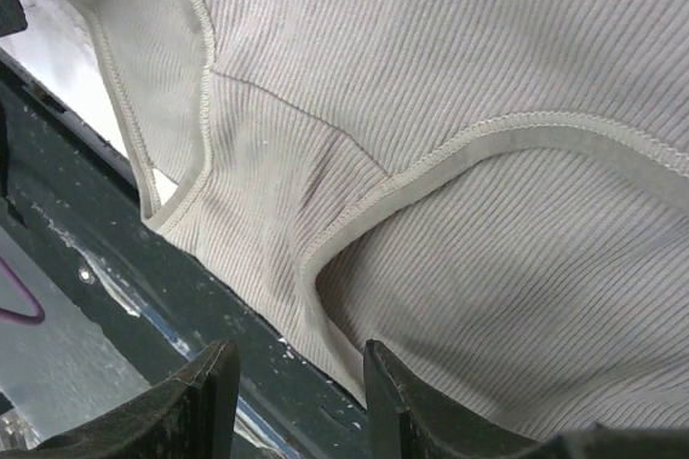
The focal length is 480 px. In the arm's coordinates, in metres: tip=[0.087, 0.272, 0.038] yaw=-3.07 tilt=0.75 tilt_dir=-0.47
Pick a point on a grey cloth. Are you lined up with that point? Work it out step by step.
Grey cloth: at (454, 179)
Going straight down, the gripper lands at: (346, 317)
Gap right in the image ≈ 0.033 m
Gap up in the image ≈ 0.054 m
Image right, in the arm's axes = (cos(yaw), sin(yaw)) = (cos(-3.07), sin(-3.07)) = (-0.997, -0.072)
Image up, in the arm's axes = (-sin(yaw), cos(yaw)) = (0.072, -0.997)
Move = gap right · image right + gap up · image up = 0.033 · (-0.997, -0.072) + 0.054 · (0.072, -0.997) = (-0.029, -0.056) m
Target = tip + move = (0.087, 0.272) + (-0.029, -0.056) = (0.058, 0.216) m
Distance to move = √((-0.029)² + (-0.056)²) = 0.063 m
Lined up (within 0.02 m)? 0.063 ≥ 0.02, so no
